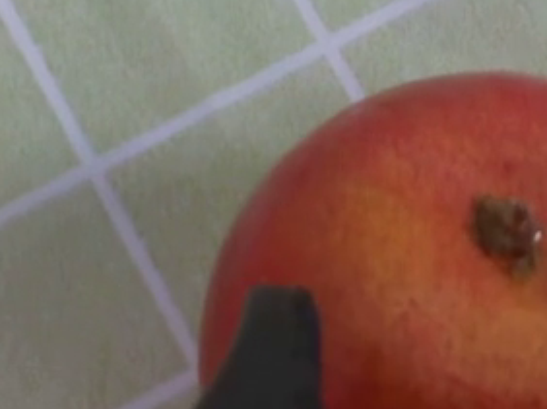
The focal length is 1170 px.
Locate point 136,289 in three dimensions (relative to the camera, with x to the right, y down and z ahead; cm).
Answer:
(-2.4, 1.5, 20.7)

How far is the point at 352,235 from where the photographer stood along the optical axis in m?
0.145

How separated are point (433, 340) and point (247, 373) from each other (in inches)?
1.96

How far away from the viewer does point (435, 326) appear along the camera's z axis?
0.138 metres

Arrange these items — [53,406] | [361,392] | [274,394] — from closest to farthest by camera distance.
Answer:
[274,394] < [361,392] < [53,406]

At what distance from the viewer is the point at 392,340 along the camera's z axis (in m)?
0.138

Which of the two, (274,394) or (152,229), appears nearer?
(274,394)

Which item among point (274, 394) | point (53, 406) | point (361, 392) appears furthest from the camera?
point (53, 406)

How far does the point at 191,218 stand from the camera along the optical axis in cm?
20.9

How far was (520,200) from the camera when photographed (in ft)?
0.478

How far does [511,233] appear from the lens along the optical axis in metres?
0.143

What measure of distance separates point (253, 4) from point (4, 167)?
5.4 centimetres

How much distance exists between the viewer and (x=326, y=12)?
0.216m

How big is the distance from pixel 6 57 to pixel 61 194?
0.091ft

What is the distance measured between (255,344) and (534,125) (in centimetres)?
7.0

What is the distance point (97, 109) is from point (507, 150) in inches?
3.44

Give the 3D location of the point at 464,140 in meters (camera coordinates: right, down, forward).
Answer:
(0.024, -0.008, 0.151)

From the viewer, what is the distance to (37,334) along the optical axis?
20.5 cm

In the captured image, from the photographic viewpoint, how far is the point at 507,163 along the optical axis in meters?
0.149

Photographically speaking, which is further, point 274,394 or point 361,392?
point 361,392

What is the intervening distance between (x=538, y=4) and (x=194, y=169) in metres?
0.071

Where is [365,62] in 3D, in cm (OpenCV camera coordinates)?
(1.7, -2.6, 21.6)
